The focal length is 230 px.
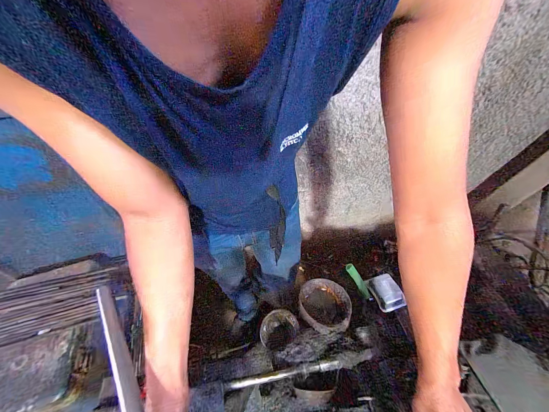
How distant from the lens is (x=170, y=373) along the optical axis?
287 millimetres

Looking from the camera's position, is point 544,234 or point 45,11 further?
point 544,234

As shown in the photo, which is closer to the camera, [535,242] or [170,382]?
[170,382]

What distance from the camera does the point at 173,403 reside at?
281mm

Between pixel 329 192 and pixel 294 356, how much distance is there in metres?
0.756

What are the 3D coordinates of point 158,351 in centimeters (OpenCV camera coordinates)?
(-14.3, 18.0, 28.9)

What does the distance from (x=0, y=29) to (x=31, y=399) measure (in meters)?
0.968

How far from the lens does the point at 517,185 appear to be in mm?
1080

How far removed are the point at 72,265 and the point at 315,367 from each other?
1056 millimetres

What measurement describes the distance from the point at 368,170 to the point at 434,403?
84.2 cm

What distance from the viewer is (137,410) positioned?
0.243 meters

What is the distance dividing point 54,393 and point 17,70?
2.978 ft

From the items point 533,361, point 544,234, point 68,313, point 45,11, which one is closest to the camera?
point 45,11

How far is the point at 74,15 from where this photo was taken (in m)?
0.181

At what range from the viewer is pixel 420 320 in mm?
318

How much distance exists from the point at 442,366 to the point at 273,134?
1.204 feet

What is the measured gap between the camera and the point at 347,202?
1143mm

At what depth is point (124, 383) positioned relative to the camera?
253 mm

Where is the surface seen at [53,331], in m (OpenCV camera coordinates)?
(-0.735, 0.417, 0.775)

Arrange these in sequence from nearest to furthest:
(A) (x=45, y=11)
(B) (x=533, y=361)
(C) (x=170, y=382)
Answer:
(A) (x=45, y=11), (C) (x=170, y=382), (B) (x=533, y=361)

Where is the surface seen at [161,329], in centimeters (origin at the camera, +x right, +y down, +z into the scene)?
(-14.3, 15.6, 29.6)

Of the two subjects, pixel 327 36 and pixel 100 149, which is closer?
pixel 327 36

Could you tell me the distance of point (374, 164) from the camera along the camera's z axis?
0.994m
